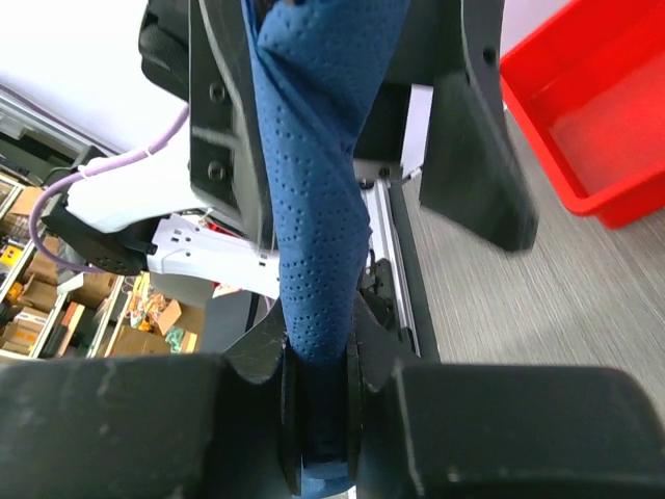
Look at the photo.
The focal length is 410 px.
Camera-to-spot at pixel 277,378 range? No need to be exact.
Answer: 7cm
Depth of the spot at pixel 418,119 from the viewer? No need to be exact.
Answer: 70cm
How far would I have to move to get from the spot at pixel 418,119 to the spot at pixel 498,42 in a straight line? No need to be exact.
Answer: 57cm
